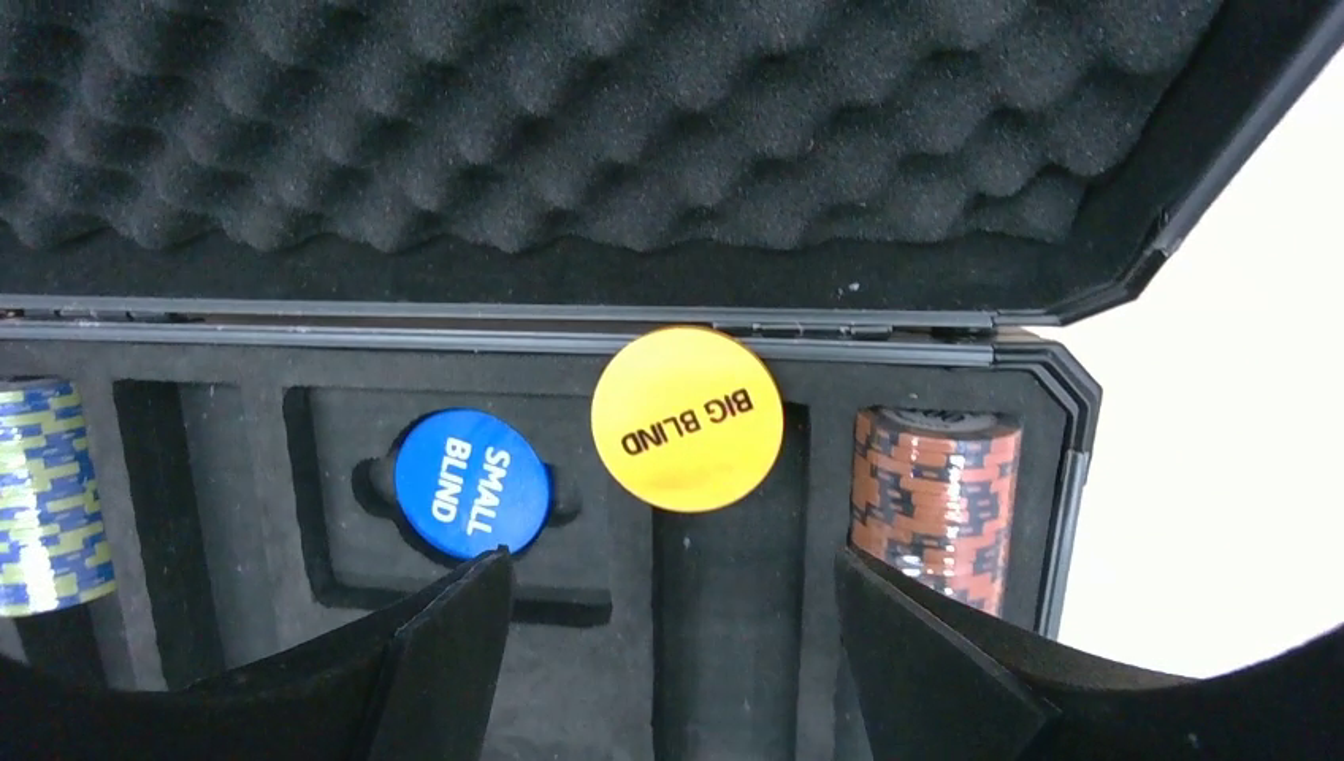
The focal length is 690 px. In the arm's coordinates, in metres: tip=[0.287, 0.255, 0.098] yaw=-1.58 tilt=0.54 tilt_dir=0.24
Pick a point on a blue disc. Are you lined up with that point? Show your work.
Blue disc: at (473, 482)
Going straight down, the gripper lands at: (691, 504)
Offset right in the image ~ -0.068 m
Offset up in the image ~ -0.006 m (measured in the arm's xy plane; from this camera angle, the point appears above the landing spot)
Image right, in the arm's axes = (cos(yaw), sin(yaw)) = (cos(-1.58), sin(-1.58)) = (-0.009, -1.000)
Image up, in the arm's axes = (-sin(yaw), cos(yaw)) = (1.000, -0.009)
Move = offset right * image right + offset up * image up = -0.068 * (-0.009, -1.000) + (-0.006) * (1.000, -0.009) = (-0.005, 0.068) m
Target = tip + move = (0.287, 0.255) + (-0.005, 0.068) = (0.282, 0.323) m
Distance to move = sqrt((-0.005)**2 + 0.068**2) = 0.068 m
Lined up (within 0.02 m)? 0.068 >= 0.02, so no
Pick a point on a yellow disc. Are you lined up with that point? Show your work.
Yellow disc: at (688, 408)
Going straight down, the gripper lands at: (691, 504)
Offset right in the image ~ 0.000 m
Offset up in the image ~ 0.025 m
Image right, in the arm's axes = (cos(yaw), sin(yaw)) = (cos(-1.58), sin(-1.58)) = (-0.009, -1.000)
Image up, in the arm's axes = (-sin(yaw), cos(yaw)) = (1.000, -0.009)
Move = offset right * image right + offset up * image up = 0.000 * (-0.009, -1.000) + 0.025 * (1.000, -0.009) = (0.025, 0.000) m
Target = tip + move = (0.287, 0.255) + (0.025, 0.000) = (0.312, 0.255) m
Distance to move = sqrt(0.025**2 + 0.000**2) = 0.025 m
Lined up (within 0.02 m)? 0.025 >= 0.02, so no
